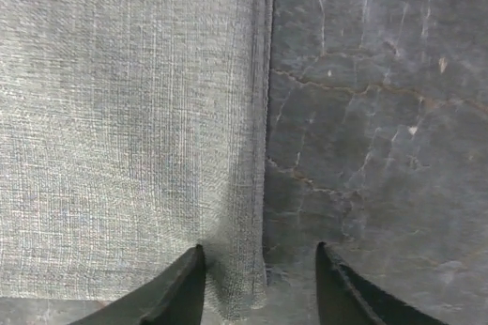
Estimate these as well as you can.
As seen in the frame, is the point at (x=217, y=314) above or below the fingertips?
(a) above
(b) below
(b) below
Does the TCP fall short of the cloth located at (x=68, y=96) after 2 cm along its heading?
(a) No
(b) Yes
(b) Yes
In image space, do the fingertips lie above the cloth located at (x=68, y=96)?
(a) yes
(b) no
(b) no
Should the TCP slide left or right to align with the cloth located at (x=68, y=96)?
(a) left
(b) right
(a) left
